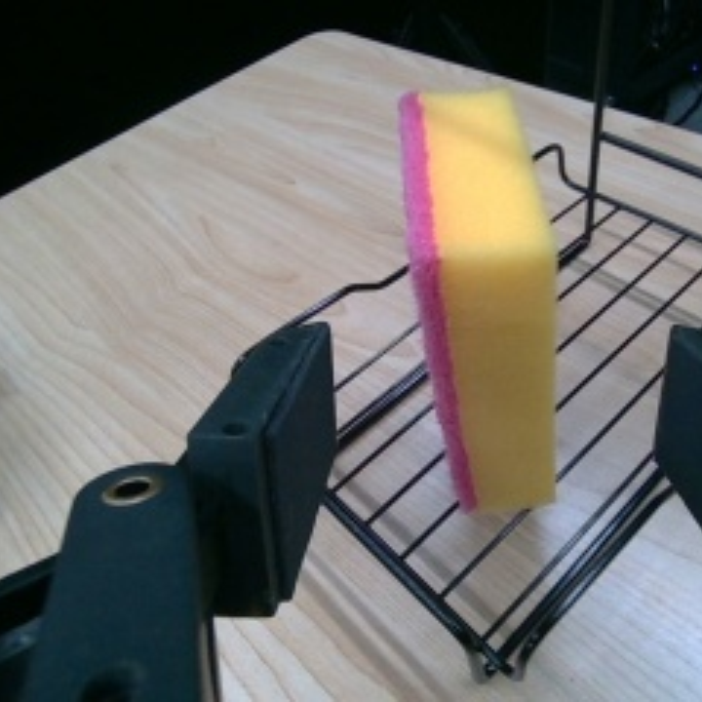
Q: Quick check: width of the sponge located at (481, 226)? (Unit: inches) Leave out the unit.
A: 1.1
Q: In this picture, how far from the camera is the rack located at (495, 571)? (Unit: inches) Leave out the unit.
A: 8.9
Q: The sponge located at (481, 226) length? (Unit: inches) Leave out the unit.
A: 4.7
Q: What's the depth to the sponge located at (481, 226)? (Unit: inches) Leave out the unit.
A: 5.0
